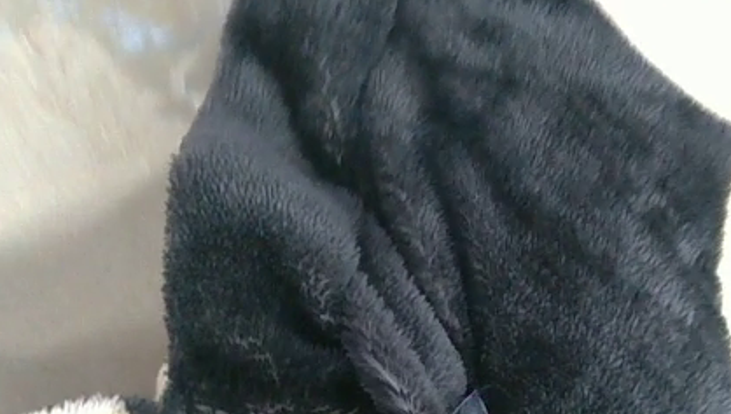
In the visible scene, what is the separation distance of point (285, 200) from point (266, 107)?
0.94 inches

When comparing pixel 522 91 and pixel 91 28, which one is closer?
pixel 522 91

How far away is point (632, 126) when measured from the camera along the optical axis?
5.32 inches

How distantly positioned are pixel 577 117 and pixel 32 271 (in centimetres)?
24.7

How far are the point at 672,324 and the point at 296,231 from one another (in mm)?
66

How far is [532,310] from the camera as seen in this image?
0.129 metres

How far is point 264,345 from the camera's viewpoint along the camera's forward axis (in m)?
0.128

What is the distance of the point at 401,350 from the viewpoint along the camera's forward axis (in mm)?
122

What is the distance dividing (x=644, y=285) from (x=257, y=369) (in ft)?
0.222

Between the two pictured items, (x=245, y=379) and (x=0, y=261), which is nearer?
(x=245, y=379)

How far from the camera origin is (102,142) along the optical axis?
32.5 centimetres

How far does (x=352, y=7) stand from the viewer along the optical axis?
0.148 m

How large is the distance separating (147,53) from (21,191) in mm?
74

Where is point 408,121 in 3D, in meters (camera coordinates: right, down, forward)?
(0.009, -0.016, 0.144)

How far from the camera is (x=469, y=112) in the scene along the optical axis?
0.466 feet

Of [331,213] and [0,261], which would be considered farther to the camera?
[0,261]

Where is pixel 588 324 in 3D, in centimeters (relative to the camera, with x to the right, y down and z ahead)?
(3.8, 2.0, 12.5)

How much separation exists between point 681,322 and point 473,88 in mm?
58

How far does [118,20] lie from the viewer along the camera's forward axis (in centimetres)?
33.0

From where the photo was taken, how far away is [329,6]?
0.147 metres

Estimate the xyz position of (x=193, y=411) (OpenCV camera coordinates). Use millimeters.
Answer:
(-29, 35, 130)
